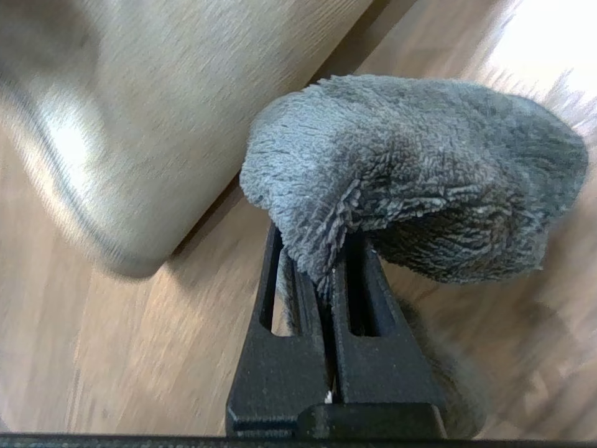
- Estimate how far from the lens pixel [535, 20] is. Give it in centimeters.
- 22.7 centimeters
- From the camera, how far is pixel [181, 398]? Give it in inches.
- 17.6 inches
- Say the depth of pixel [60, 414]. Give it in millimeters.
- 642 millimeters
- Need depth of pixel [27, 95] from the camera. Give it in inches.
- 10.5 inches
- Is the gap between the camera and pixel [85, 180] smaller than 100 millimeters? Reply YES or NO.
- NO
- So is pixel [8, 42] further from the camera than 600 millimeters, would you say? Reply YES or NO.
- NO
